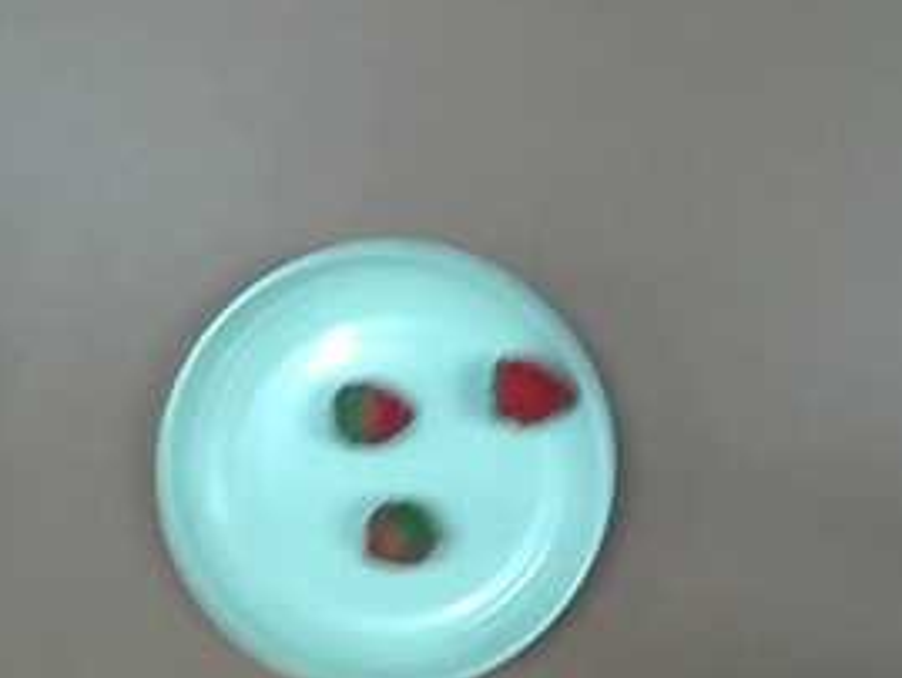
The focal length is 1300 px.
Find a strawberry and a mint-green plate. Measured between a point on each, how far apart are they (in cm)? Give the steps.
Strawberry: pixel (531, 387), depth ≈ 55.9 cm
Mint-green plate: pixel (263, 495), depth ≈ 59.5 cm
Gap in the image plane ≈ 12.8 cm
Depth gap = 59.5 - 55.9 = 3.6 cm
Distance = sqrt(gap in the image plane^2 + depth gap^2) = sqrt(12.8^2 + 3.6^2) = 13.3 cm
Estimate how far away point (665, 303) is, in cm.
58.2
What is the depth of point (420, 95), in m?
0.574
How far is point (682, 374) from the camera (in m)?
0.586
